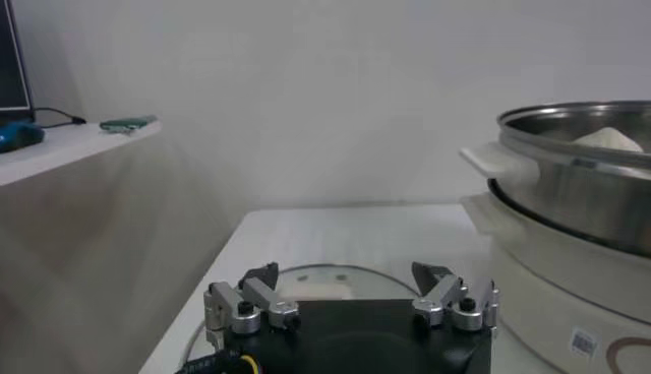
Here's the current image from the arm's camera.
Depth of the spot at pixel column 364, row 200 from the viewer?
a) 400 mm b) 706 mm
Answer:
b) 706 mm
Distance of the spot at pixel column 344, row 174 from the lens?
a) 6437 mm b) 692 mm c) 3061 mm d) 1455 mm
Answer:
b) 692 mm
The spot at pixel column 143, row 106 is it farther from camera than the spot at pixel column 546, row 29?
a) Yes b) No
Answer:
a) Yes
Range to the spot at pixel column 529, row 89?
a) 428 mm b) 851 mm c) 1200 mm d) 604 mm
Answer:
d) 604 mm
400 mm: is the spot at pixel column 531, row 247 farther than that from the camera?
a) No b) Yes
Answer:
a) No
